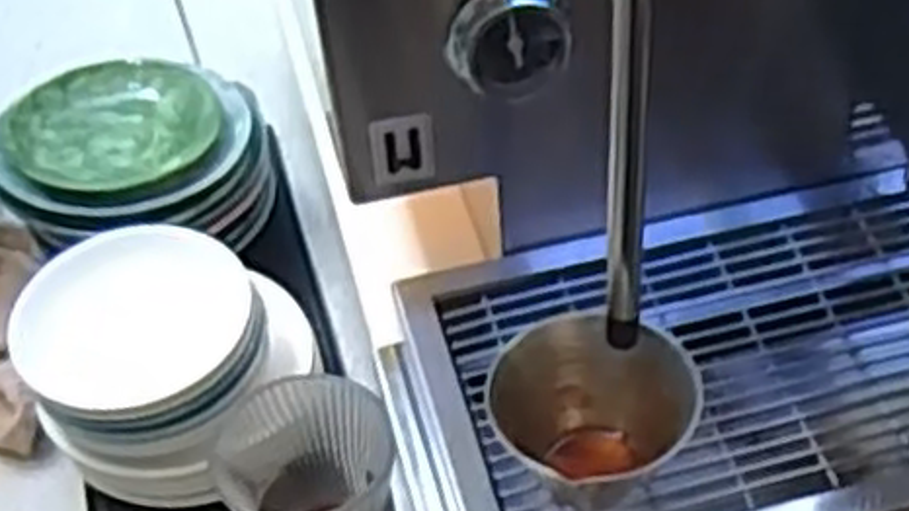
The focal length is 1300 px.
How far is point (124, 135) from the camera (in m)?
0.74
